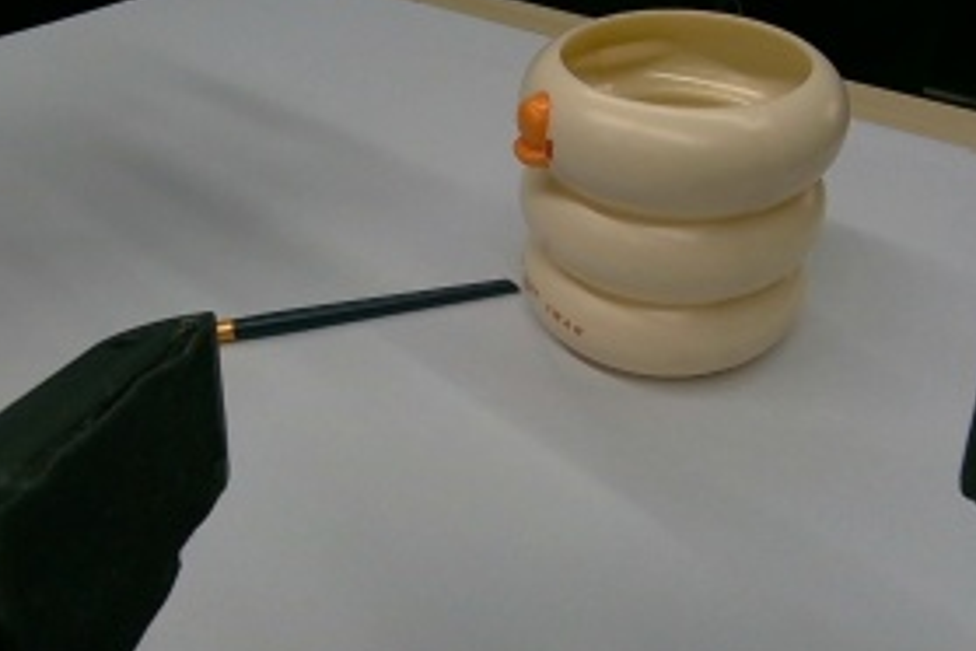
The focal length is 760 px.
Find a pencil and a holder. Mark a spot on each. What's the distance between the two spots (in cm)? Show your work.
Pencil: at (369, 309), depth ~ 29.2 cm
Holder: at (683, 187), depth ~ 21.0 cm
Offset across the image ~ 10.9 cm
Depth offset = 29.2 - 21.0 = 8.2 cm
Total distance = sqrt(offset across the image**2 + depth offset**2) = sqrt(10.9**2 + 8.2**2) = 13.6 cm
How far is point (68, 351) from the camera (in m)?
0.28
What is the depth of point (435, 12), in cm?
55.9
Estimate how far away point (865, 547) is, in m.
0.21
